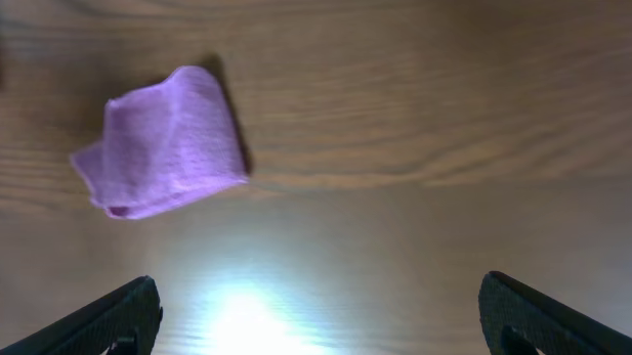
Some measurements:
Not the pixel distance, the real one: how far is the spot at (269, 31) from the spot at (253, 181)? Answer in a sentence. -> The direct distance between the spot at (269, 31) and the spot at (253, 181) works out to 164 millimetres.
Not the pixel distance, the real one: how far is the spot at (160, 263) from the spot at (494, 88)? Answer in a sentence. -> The direct distance between the spot at (160, 263) and the spot at (494, 88) works out to 404 millimetres.
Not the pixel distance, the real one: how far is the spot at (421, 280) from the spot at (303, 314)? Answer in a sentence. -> The direct distance between the spot at (421, 280) and the spot at (303, 314) works out to 130 millimetres.
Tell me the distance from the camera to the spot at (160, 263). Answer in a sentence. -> The spot at (160, 263) has a depth from the camera of 371 millimetres.
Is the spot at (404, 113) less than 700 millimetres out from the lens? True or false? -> true
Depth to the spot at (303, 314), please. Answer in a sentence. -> The estimated depth of the spot at (303, 314) from the camera is 357 millimetres.
